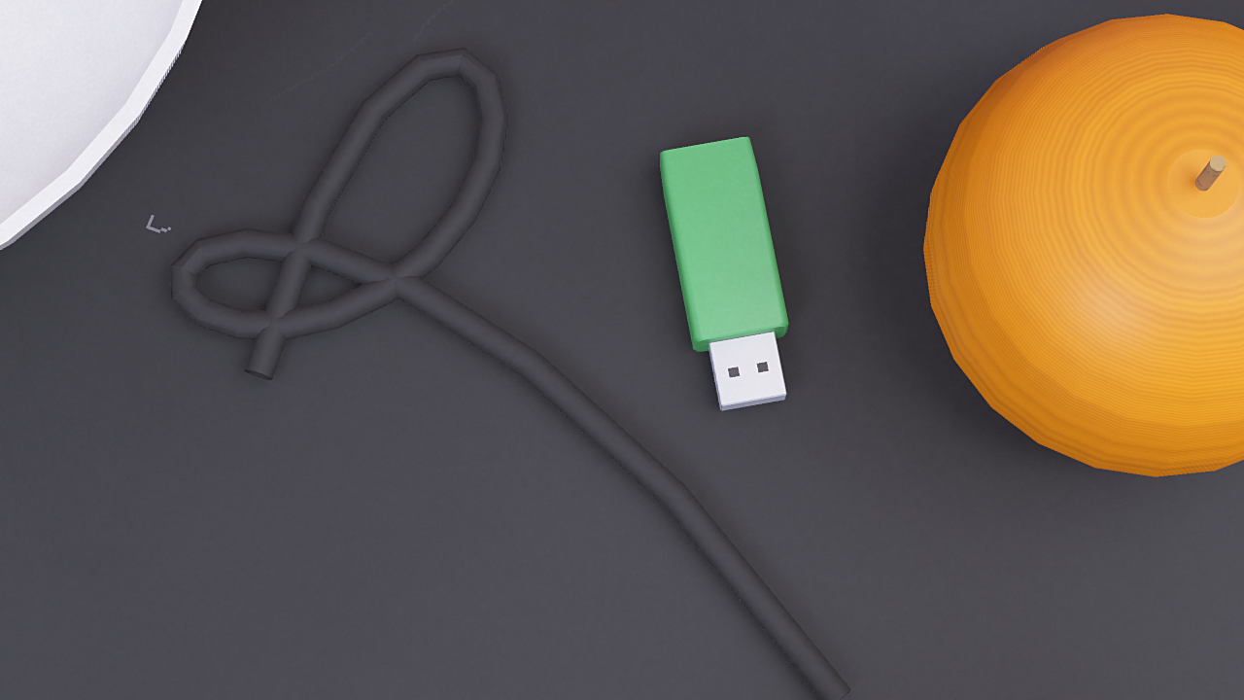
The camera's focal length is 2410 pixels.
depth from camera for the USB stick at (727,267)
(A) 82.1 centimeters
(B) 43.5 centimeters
B
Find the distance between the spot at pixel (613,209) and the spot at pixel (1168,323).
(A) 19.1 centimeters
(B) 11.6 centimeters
B
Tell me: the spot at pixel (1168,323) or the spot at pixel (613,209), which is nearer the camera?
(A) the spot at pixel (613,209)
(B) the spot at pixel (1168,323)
B
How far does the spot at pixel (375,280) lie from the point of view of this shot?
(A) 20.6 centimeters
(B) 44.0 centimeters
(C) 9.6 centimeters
B
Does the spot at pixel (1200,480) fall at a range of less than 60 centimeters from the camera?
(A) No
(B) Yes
B
